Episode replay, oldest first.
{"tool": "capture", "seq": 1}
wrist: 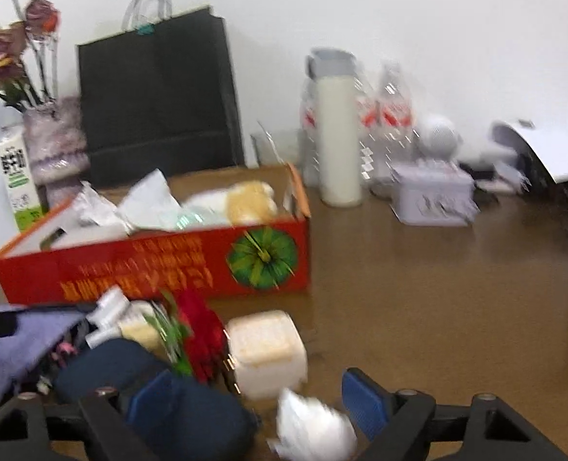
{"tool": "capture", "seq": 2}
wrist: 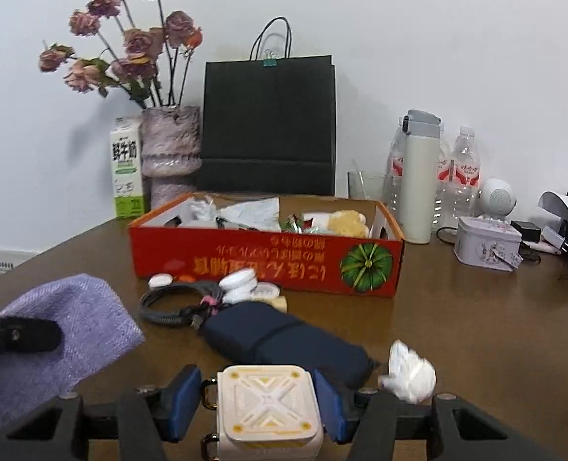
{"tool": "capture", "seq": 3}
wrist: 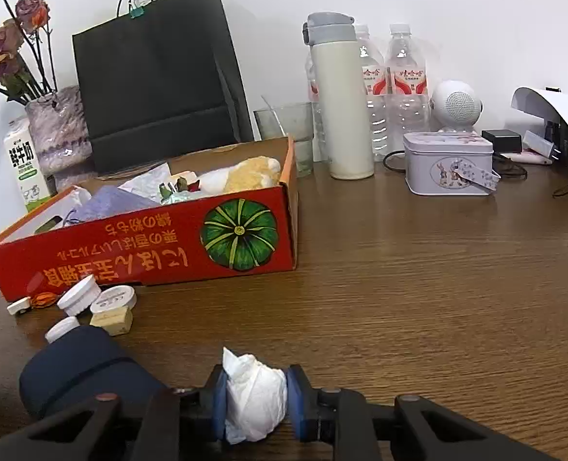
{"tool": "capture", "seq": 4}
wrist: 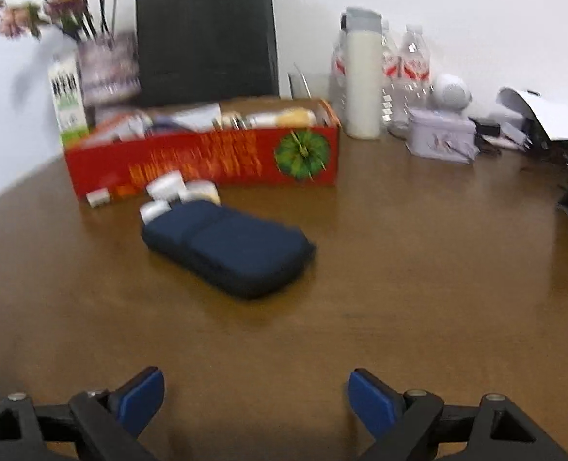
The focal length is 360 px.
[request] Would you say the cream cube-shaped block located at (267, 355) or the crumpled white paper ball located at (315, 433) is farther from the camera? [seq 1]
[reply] the cream cube-shaped block
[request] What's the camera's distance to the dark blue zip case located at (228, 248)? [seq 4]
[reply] ~23.5 cm
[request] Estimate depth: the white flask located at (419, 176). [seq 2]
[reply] ~57.9 cm
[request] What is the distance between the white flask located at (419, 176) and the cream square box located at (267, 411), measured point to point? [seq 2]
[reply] ~54.7 cm
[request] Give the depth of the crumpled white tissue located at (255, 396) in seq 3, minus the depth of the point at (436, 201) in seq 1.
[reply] -31.9 cm
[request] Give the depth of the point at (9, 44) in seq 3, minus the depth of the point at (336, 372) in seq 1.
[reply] 17.6 cm
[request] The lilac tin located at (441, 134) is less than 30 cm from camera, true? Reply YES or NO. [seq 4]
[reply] NO
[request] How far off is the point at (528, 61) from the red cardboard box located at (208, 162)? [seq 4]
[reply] ~71.6 cm
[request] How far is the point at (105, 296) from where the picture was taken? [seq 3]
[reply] ~26.7 cm
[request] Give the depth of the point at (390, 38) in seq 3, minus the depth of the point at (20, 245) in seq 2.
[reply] -48.9 cm
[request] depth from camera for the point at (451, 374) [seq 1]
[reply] ~20.4 cm
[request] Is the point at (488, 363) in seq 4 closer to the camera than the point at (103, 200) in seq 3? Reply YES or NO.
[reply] YES
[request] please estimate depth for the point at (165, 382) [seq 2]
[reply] ~24.3 cm
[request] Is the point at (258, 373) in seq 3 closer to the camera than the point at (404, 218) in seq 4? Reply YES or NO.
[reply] YES
